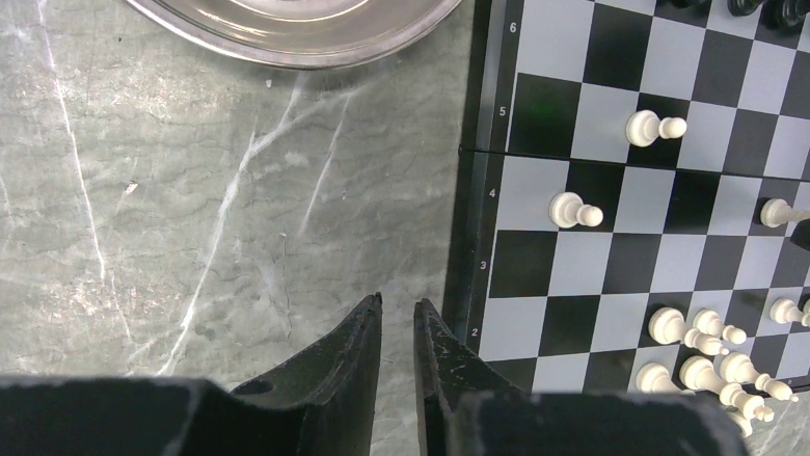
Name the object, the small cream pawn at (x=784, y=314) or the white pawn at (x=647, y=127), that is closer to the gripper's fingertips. white pawn
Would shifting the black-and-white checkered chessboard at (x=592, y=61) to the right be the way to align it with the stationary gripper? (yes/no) no
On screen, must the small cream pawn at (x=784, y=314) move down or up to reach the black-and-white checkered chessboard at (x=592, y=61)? up
